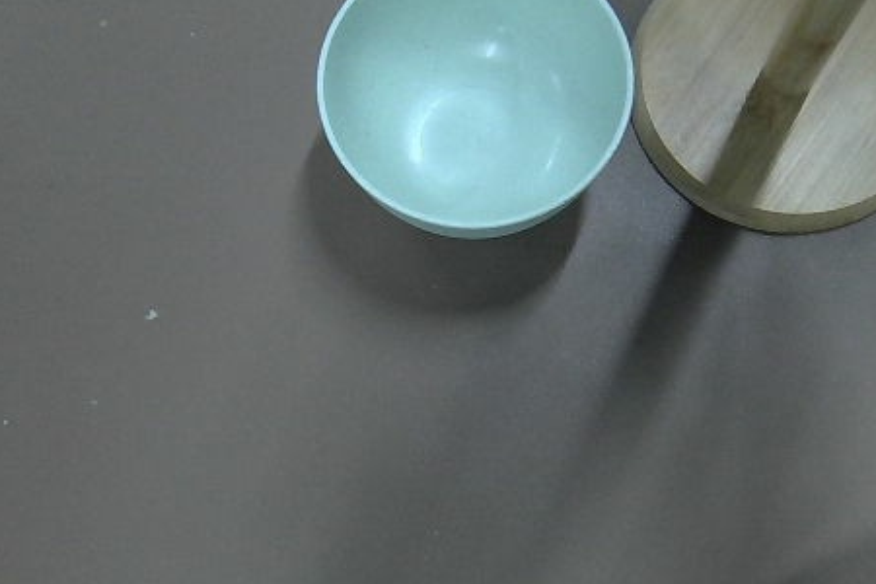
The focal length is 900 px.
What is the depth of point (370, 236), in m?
0.43
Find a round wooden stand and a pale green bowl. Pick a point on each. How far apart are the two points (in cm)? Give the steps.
Round wooden stand: at (795, 76), depth ≈ 40.8 cm
Pale green bowl: at (475, 78), depth ≈ 43.0 cm
Difference in the image plane ≈ 14.5 cm
Depth difference = 43.0 - 40.8 = 2.2 cm
Distance = √(difference in the image plane² + depth difference²) = √(14.5² + 2.2²) = 14.7 cm
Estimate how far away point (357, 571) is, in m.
0.40
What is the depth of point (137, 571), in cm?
40.8
